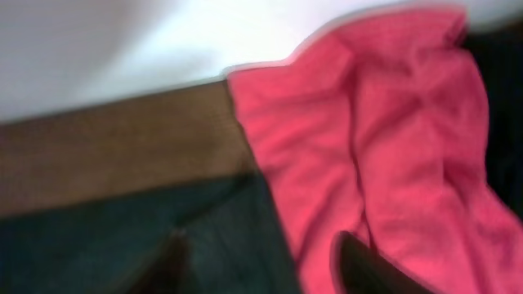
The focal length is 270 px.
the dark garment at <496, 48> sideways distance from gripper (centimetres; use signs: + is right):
16.9
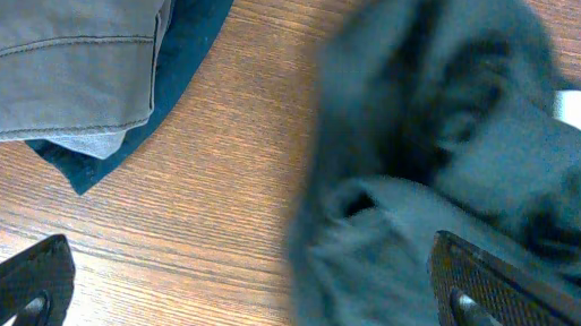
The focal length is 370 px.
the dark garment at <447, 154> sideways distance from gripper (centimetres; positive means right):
11.0
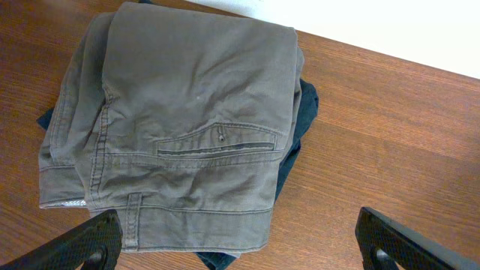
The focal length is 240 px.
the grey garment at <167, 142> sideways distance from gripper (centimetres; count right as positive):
-7.7
